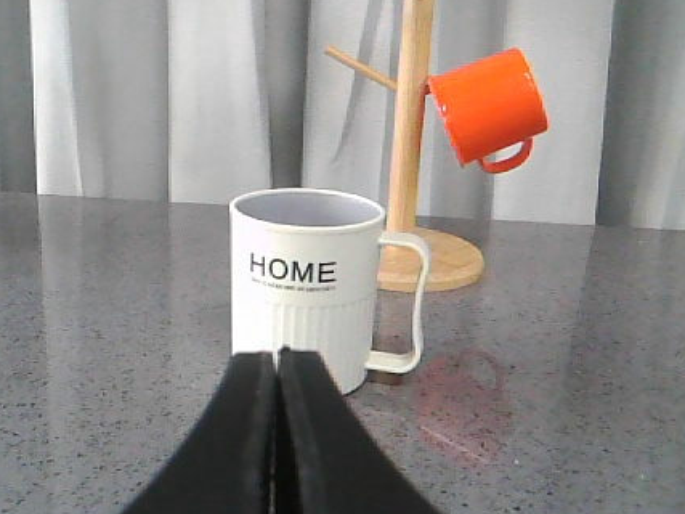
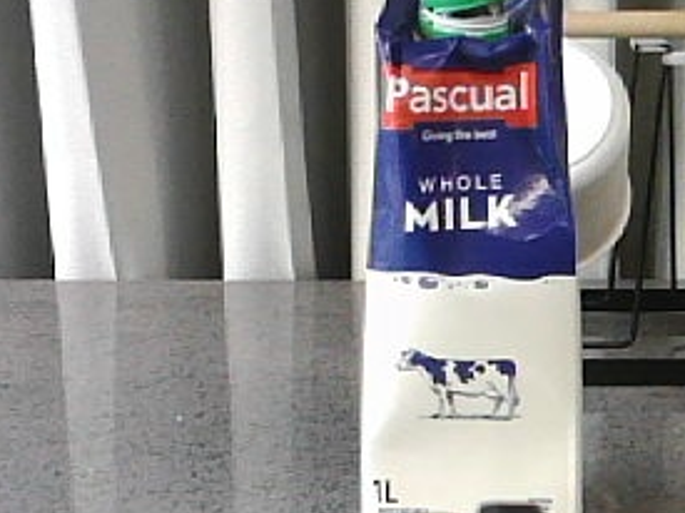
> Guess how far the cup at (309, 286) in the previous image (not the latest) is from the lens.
39.2 centimetres.
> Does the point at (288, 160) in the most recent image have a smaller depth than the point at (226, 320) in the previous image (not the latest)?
No.
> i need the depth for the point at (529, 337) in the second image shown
36.9 centimetres.
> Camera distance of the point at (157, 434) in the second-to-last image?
38.0 centimetres.
